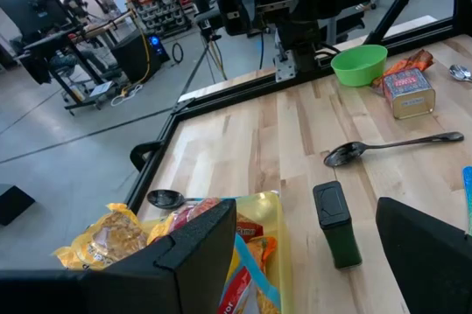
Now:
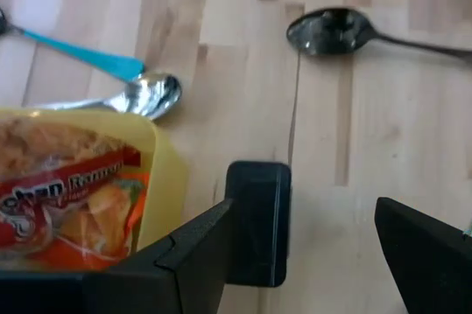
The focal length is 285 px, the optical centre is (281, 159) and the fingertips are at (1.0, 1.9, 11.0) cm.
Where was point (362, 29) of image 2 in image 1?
[361, 148]
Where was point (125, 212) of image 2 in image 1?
[261, 252]
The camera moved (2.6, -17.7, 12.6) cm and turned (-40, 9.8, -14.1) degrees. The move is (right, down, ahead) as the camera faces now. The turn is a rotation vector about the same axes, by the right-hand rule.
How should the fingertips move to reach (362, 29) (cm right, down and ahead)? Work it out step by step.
Same point in image 1: (361, 148)
Lens distortion: small
With the camera's turn undone = (361, 148) rotated by (40, -9.8, 14.1) degrees = (355, -68)
Disparity in y = -68 - 29 = -97 px
Pixels from centre = -68 - 159 = -227 px
Depth = (focal length * move down - pixels from centre * move ahead) / disparity = (285 * (-17.7) - (-227) * 12.6) / (-97) = (-5044.5 - (-2860.2)) / (-97) = -2184.3 / (-97) = 22.5 cm
Right of the camera ≈ 6.5 cm
Down from the camera ≈ -10.4 cm
Offset = (right, down, depth) - fingertips = (6.5, -10.4, 22.5) - (1.0, 1.9, 11.0) = (5.5, -12.3, 11.5) cm
Between the fingers? no
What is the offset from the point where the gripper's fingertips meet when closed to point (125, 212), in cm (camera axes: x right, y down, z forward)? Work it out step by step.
Same point in image 1: (261, 252)
Lens distortion: small
With the camera's turn undone = (261, 252) rotated by (40, -9.8, 14.1) degrees = (211, 30)
Disparity in y = 30 - 212 = -182 px
Pixels from centre = 30 - 159 = -129 px
Depth = (focal length * move down - pixels from centre * move ahead) / disparity = (285 * (-17.7) - (-129) * 12.6) / (-182) = (-5044.5 - (-1625.4)) / (-182) = -3419.1 / (-182) = 18.8 cm
Right of the camera = (x - centre x) * depth / focal length = (125 - 281) * 18.8 / 285 = -10.3 cm
Down from the camera = (y - centre y) * depth / focal length = (212 - 159) * 18.8 / 285 = 3.5 cm
Offset = (right, down, depth) - fingertips = (-10.3, 3.5, 18.8) - (1.0, 1.9, 11.0) = (-11.3, 1.6, 7.8) cm
Between the fingers? no
